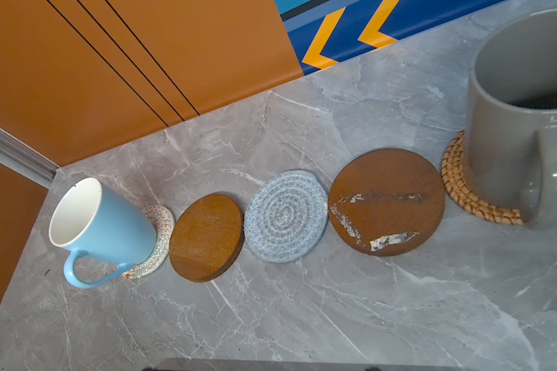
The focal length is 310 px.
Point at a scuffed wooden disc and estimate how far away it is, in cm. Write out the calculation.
Pixel: (388, 194)
Edges: (386, 149), (386, 255)
Apparent size = 255 - 149 = 106 px
Actual size ≈ 10.9 cm
Depth = focal length · actual size / apparent size = 310 · 10.9 / 106 = 31.9 cm
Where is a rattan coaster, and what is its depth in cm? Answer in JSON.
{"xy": [500, 215], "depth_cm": 26.4}
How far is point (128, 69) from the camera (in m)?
0.503
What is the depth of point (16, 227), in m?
0.648
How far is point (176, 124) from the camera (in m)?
0.598
